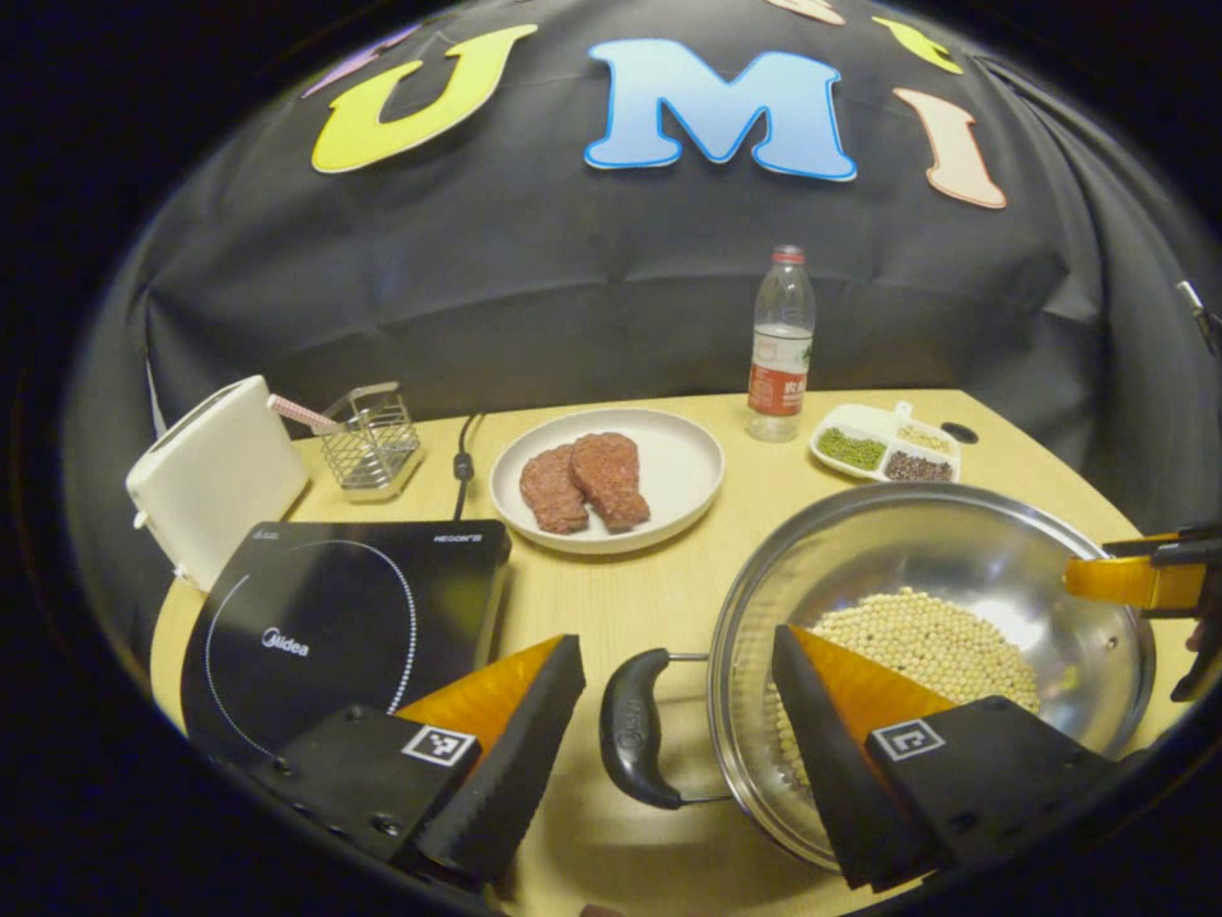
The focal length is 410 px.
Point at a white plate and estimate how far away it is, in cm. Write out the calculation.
Pixel: (682, 456)
Opposite edges: (490, 481), (721, 481)
Size in pixels = 721 - 490 = 231 px
Actual size ~ 21.4 cm
Distance = focal length * actual size / size in pixels = 410 * 21.4 / 231 = 38.0 cm
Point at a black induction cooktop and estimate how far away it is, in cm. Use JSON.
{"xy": [348, 615], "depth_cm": 17.8}
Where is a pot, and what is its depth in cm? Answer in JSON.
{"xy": [948, 539], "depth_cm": 22.1}
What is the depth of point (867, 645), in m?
0.201
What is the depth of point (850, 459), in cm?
37.5
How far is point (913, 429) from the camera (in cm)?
40.8
